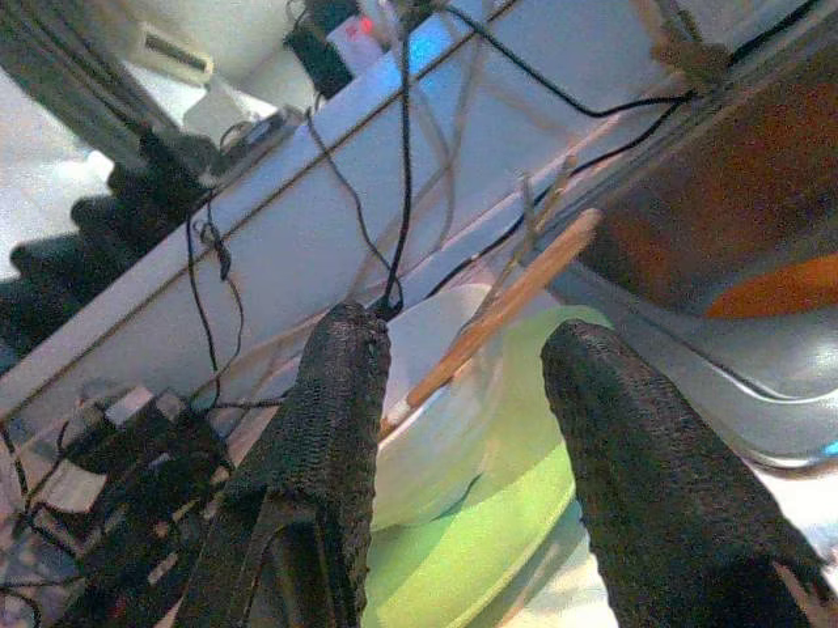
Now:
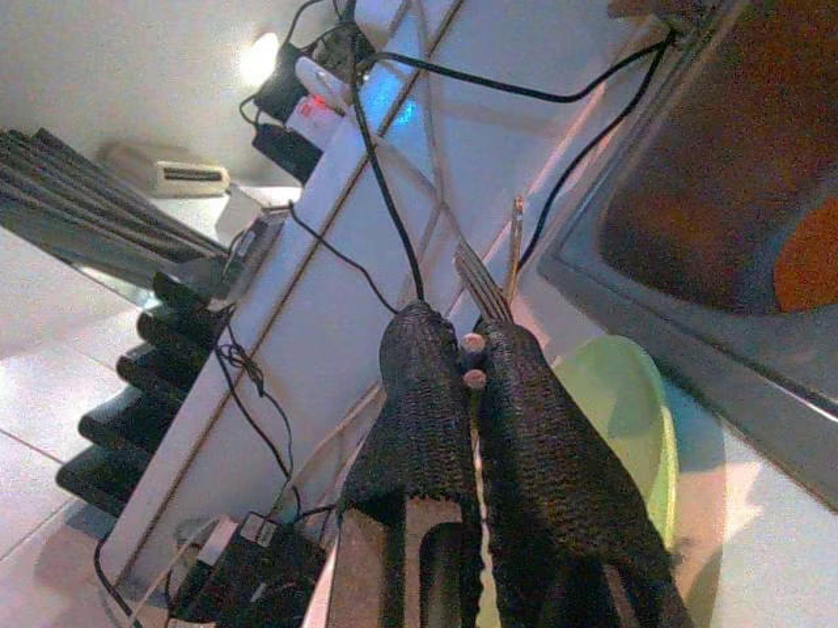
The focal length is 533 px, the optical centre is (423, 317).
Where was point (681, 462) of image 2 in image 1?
hidden
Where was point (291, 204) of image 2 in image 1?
[308, 113]
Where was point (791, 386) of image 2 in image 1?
[719, 368]
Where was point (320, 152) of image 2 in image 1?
[351, 74]
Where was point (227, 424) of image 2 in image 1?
[172, 298]
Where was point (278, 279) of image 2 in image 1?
[272, 178]
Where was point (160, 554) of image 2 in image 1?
[59, 404]
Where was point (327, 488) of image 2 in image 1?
[250, 389]
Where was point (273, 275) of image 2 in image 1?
[269, 172]
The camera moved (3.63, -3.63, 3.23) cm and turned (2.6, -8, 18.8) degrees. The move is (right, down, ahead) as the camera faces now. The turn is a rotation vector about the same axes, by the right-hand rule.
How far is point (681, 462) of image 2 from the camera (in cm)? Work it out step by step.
Same point in image 1: hidden, so can't triangulate
Depth by eye ≈ 19.2 cm
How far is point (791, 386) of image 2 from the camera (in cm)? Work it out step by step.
Same point in image 1: (719, 368)
Lens distortion: small
Corrected for the turn = (719, 368) rotated by (-2.6, 8, -18.8) degrees = (829, 277)
Shift in y = 277 - 386 = -109 px
Pixels from centre = 277 - 317 = -40 px
Depth = (focal length * move down - pixels from centre * move ahead) / shift = (533 * (-3.63) - (-40) * 3.23) / (-109) = (-1934.79 - (-129.2)) / (-109) = -1805.59 / (-109) = 16.6 cm
